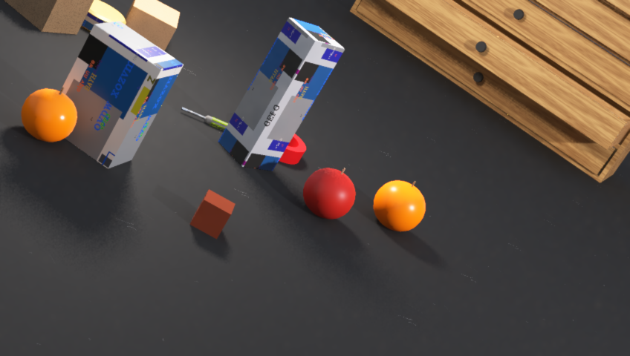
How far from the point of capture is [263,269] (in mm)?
1480

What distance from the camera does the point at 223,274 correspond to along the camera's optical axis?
1410 mm

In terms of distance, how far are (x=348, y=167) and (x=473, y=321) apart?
16.80 inches

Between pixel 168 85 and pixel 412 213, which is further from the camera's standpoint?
pixel 412 213

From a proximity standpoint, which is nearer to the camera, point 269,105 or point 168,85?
point 168,85

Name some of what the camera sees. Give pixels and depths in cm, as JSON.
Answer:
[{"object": "cube", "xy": [212, 213], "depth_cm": 147.4}]

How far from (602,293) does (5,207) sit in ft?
4.15

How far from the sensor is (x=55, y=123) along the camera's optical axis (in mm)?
1433

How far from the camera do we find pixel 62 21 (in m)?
1.82

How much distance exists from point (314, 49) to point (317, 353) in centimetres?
51.4

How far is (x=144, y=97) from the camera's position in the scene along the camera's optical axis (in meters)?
1.46

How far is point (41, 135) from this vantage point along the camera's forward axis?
4.726 ft

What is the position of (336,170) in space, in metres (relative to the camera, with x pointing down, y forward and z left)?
(-0.011, 1.732, -0.033)

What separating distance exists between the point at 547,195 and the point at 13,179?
1.52 m

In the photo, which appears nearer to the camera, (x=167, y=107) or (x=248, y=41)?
(x=167, y=107)

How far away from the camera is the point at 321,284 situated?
153.4cm

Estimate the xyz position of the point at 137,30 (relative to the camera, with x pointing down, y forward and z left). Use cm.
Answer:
(-25.3, 198.2, 30.3)

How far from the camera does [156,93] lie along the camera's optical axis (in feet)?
4.86
